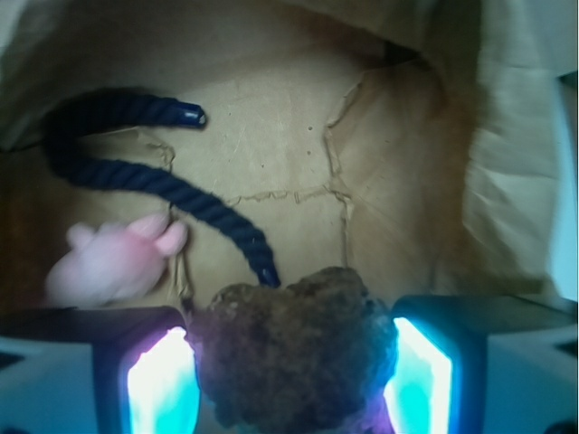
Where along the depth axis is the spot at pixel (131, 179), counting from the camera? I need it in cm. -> ~16.8cm.
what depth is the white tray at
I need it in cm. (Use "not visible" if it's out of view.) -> not visible
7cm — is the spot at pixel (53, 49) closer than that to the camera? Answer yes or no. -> No.
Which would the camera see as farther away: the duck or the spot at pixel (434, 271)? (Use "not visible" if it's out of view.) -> not visible
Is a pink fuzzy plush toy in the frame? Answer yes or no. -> Yes.
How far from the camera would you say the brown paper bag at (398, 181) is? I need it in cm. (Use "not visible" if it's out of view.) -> ~18.4cm.
